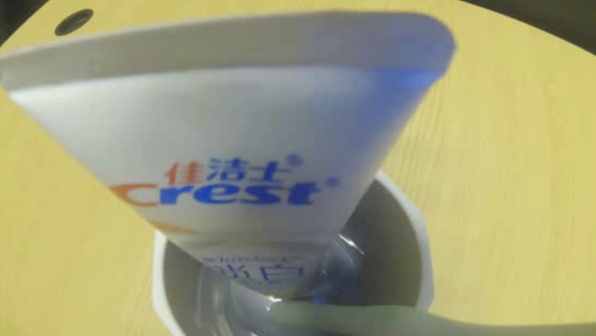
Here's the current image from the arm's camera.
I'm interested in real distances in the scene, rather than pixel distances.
1. What's the spatial distance between the spot at pixel <249, 165> and the spot at pixel <120, 305>? No need to be exact.
Approximately 185 mm.
2. Distance of the spot at pixel <526, 3> relative to the spot at pixel <403, 255>? No need to be exact.
That's roughly 426 mm.
3. Determine the additional camera distance of the spot at pixel <526, 3> over the spot at pixel <249, 165>. No need to be exact.
My estimate is 269 mm.
4. Which sits further from the lens, the spot at pixel <580, 211> or the spot at pixel <403, 255>?
It would be the spot at pixel <580, 211>.
